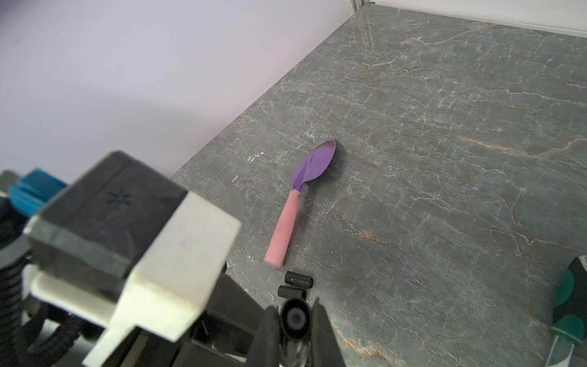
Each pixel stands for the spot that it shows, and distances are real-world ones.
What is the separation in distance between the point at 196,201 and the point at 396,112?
1.187ft

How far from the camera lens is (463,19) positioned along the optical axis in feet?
1.34

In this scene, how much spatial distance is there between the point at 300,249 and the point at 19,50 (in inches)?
20.97

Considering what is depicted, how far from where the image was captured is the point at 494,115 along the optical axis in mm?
306

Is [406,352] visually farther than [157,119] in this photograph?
No

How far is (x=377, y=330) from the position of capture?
249 millimetres

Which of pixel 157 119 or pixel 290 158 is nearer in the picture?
pixel 290 158

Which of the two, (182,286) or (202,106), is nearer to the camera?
(182,286)

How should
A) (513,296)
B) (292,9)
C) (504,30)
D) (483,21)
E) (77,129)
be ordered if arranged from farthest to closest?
(292,9), (77,129), (483,21), (504,30), (513,296)

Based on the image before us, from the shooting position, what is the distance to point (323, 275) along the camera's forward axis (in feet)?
0.98

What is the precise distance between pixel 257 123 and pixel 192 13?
8.83 inches

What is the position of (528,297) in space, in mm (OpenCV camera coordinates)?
(198, 90, 213)

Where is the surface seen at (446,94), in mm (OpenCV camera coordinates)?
(213, -116, 350)

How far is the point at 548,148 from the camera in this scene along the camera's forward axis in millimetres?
262

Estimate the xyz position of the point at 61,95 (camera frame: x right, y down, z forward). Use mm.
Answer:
(-420, -148, 440)

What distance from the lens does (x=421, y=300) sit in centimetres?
24.5

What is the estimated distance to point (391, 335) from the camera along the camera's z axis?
242mm

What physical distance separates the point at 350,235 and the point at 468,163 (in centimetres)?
15.5

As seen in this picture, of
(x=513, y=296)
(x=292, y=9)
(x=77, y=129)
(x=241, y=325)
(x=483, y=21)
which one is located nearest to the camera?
(x=241, y=325)

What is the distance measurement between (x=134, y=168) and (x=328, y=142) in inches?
13.33

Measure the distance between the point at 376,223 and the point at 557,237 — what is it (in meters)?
0.15

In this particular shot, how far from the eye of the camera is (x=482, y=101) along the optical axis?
1.052ft

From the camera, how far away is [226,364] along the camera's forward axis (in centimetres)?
12.4
